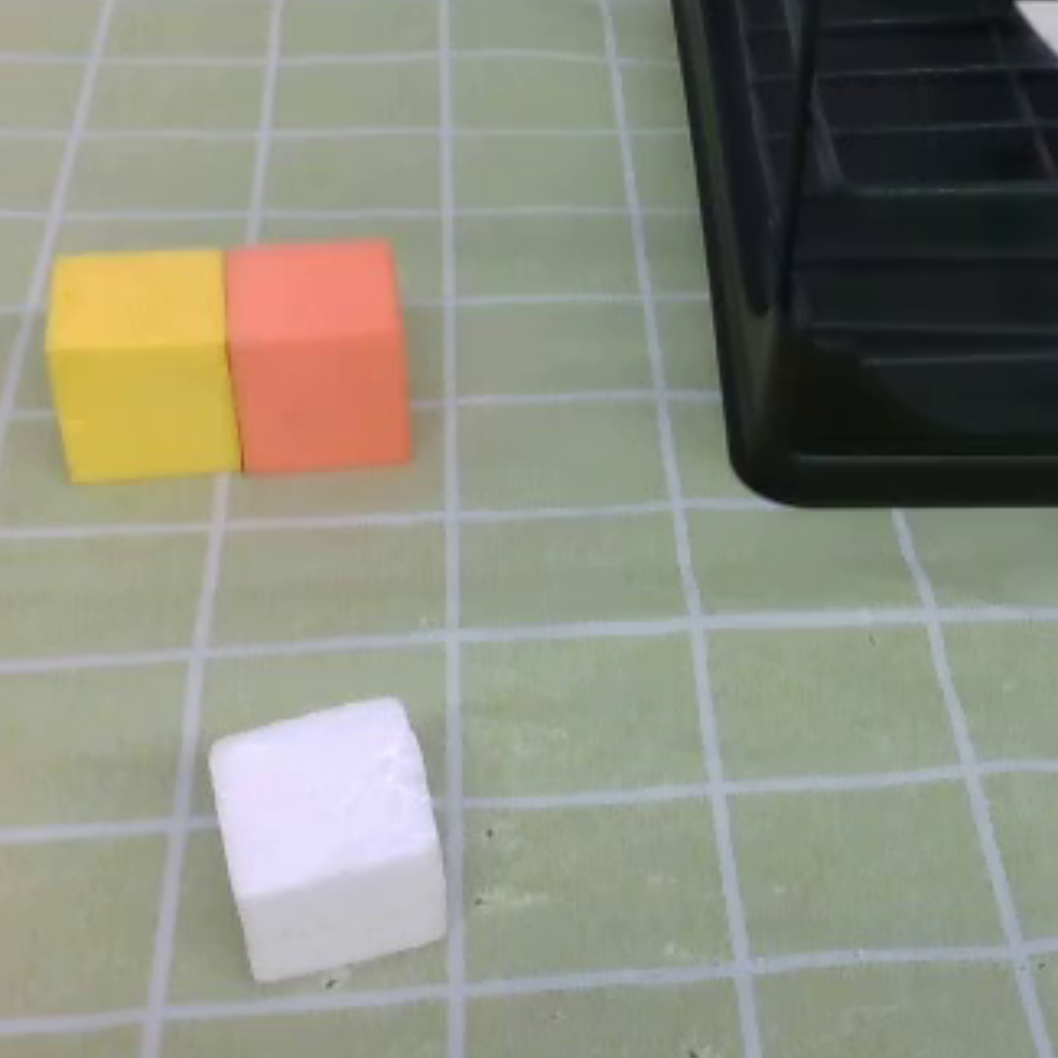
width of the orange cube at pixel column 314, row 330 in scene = 3.5 cm
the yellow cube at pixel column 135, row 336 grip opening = 3.5 cm
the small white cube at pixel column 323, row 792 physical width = 3.3 cm
